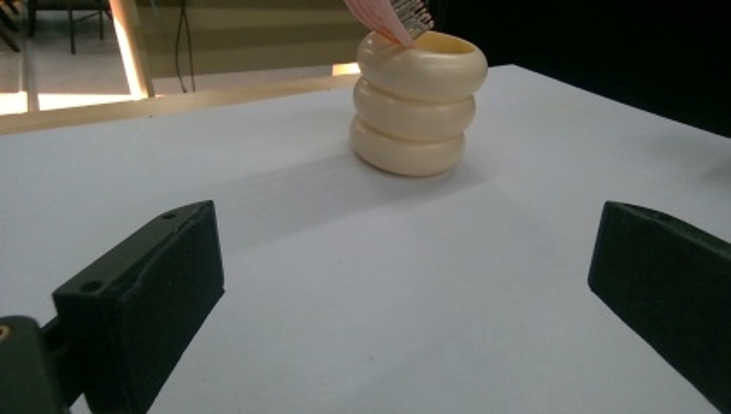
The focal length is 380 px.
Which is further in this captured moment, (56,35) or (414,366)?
(56,35)

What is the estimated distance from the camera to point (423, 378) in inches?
7.06

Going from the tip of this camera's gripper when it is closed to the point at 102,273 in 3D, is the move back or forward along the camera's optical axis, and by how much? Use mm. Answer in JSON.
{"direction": "back", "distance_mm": 51}

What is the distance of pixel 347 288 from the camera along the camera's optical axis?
21.9 cm

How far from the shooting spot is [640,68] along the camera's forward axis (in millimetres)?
950

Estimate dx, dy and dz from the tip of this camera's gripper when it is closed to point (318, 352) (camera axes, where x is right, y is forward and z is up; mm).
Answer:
(-33, 73, -70)

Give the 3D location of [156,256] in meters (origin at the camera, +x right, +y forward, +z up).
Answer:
(-0.038, 0.067, -0.009)

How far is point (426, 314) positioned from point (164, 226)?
0.535 feet

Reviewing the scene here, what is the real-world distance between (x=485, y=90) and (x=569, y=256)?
0.339 metres

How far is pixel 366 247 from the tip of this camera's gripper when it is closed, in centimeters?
14.0

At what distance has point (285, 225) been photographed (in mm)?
259

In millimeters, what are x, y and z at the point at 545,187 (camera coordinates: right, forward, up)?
(162, 336, 18)

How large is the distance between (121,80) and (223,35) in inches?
45.71

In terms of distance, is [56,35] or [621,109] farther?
[56,35]

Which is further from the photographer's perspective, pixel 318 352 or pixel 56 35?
pixel 56 35

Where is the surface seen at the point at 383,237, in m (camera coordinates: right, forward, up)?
(0.013, 0.259, -0.021)

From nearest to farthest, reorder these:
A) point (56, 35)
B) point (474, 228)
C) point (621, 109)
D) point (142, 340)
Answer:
point (142, 340) → point (474, 228) → point (621, 109) → point (56, 35)

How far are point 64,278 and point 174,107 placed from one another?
10.63 inches

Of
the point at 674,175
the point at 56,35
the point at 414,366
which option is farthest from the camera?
the point at 56,35

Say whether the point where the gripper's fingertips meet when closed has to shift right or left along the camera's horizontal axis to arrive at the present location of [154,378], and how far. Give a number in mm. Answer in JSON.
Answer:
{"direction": "left", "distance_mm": 47}

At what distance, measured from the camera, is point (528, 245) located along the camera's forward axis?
0.267 meters

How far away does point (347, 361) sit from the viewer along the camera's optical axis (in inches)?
7.20

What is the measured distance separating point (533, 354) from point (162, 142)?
1.064ft

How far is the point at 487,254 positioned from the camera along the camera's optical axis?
0.255m

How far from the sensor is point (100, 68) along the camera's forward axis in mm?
2252

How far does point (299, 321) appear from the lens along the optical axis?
19.8 cm

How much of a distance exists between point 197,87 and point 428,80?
1422 mm
